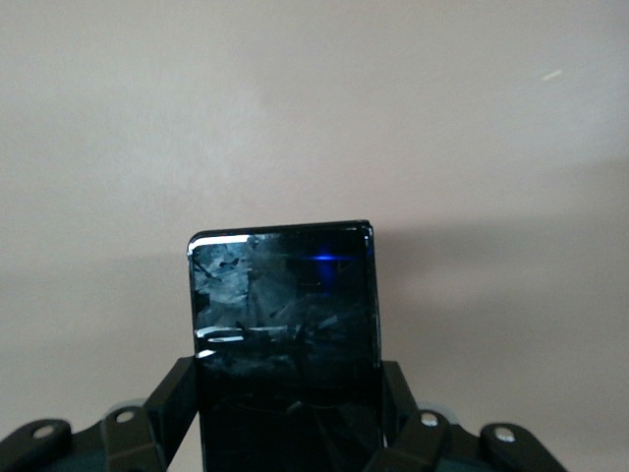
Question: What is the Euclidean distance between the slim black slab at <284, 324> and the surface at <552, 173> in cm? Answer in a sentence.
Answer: I get 22.2 cm.

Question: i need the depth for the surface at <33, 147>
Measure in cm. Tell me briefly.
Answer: About 25.8 cm.

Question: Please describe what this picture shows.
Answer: The picture shows two dark gripper fingers on either side of a shiny, smudged, phone-like rectangular object against a plain, pale background.

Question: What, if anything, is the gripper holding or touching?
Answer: The gripper is holding a glossy, dark, rectangular object that resembles a smartphone.

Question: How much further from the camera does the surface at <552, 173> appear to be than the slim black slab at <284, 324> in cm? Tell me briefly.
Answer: by 11.3 cm

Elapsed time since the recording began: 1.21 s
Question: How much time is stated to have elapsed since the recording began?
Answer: 1.21 s

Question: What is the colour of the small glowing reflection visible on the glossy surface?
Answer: Blue

